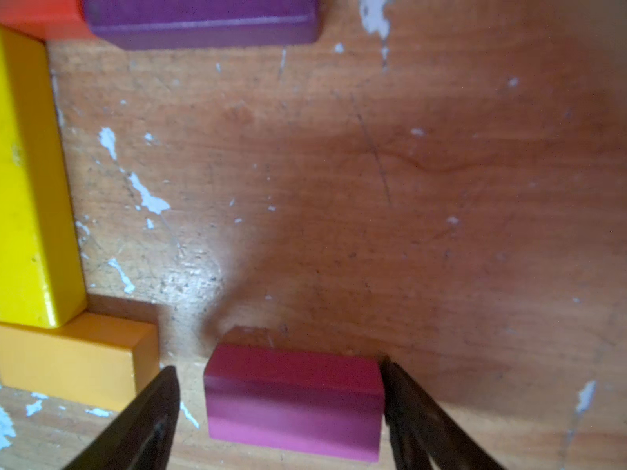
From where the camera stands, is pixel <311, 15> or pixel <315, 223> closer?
Pixel <311, 15>
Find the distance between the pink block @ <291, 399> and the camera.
Roughly 87 mm
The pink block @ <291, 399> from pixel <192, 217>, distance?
Roughly 66 mm
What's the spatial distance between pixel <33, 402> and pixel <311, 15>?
Roughly 193 mm
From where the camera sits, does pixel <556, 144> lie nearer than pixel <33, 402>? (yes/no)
Yes
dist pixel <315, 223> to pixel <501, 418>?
Roughly 94 mm
